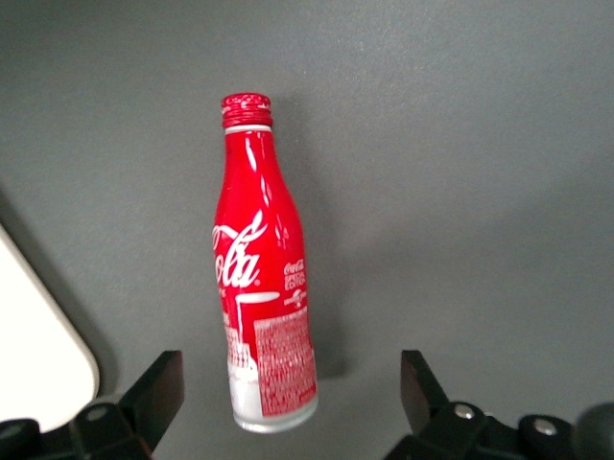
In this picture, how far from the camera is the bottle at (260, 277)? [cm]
19.3 cm
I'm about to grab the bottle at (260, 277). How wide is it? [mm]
50 mm
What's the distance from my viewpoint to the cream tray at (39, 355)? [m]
0.254 m
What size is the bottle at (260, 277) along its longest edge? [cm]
18.4 cm
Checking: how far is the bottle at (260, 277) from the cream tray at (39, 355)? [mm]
184 mm
